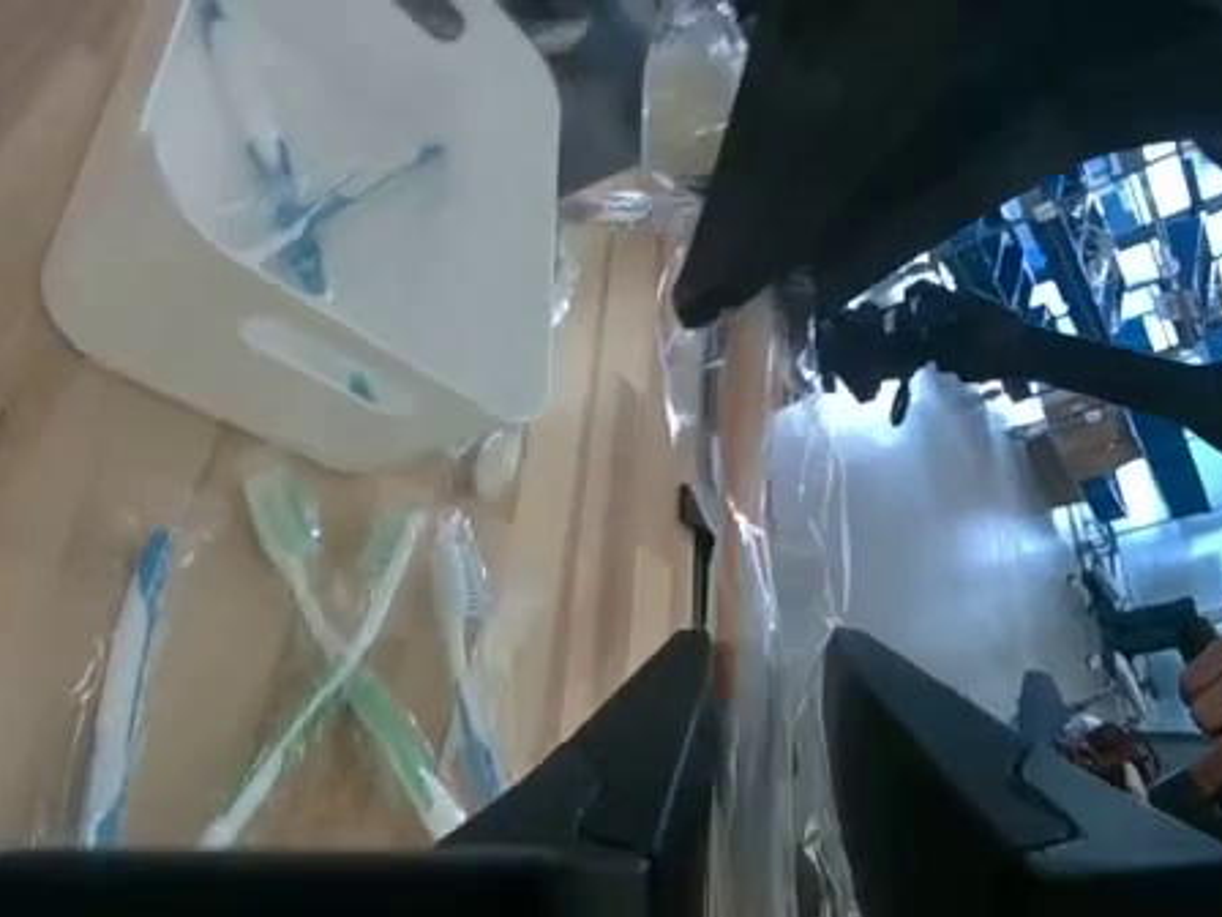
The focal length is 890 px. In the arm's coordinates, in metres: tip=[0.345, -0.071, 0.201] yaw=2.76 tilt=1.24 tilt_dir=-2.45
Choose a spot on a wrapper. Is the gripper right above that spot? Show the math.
Wrapper: pixel (756, 547)
Going straight down, the gripper lands at: (23, 887)
Error right in the picture ~ -0.003 m
Error up in the picture ~ 0.014 m
Picture right, in the arm's axes = (cos(yaw), sin(yaw)) = (cos(2.76), sin(2.76)) = (-0.928, 0.372)
Picture up, in the arm's axes = (-sin(yaw), cos(yaw)) = (-0.372, -0.928)
Move = error right * picture right + error up * picture up = -0.003 * (-0.928, 0.372) + 0.014 * (-0.372, -0.928) = (-0.002, -0.014) m
Goal = tip + move = (0.345, -0.071) + (-0.002, -0.014) = (0.343, -0.085) m
Length of the move = sqrt((-0.002)**2 + (-0.014)**2) = 0.014 m
Lined up (within 0.02 m)? 0.014 < 0.02, so yes
